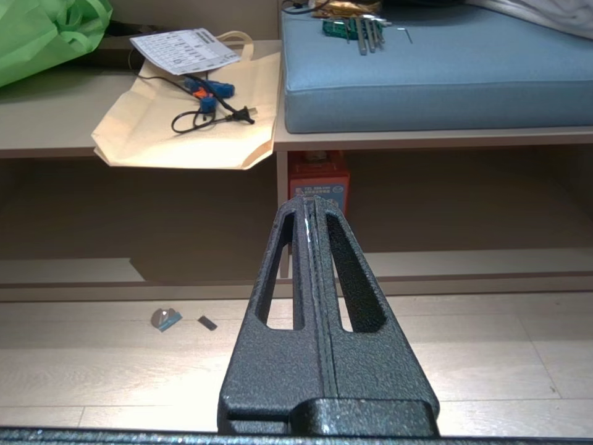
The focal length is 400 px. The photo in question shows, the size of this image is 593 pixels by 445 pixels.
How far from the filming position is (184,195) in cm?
109.5

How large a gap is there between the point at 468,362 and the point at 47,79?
1084mm

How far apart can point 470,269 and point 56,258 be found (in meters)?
0.97

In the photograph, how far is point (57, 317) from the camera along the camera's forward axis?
89.8 centimetres

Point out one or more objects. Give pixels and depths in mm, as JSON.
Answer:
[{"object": "white paper sheet", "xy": [184, 51], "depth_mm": 869}]

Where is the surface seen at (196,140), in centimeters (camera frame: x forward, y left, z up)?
(66.0, 16.7, 13.6)

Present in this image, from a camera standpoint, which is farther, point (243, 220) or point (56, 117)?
point (243, 220)

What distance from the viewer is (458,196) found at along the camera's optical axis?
1108 millimetres

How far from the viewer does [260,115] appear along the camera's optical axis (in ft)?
2.35

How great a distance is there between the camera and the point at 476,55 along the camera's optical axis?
0.70 meters

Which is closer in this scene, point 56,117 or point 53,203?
point 56,117

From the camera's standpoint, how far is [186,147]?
0.64 m

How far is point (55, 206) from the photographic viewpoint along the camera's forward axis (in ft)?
3.49

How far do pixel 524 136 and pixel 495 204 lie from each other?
432 mm

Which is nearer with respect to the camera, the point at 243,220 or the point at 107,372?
the point at 107,372

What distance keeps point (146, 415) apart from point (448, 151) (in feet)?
3.53

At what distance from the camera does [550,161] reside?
120.5 cm

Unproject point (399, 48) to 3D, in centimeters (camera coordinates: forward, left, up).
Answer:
(71.8, -18.0, 30.6)
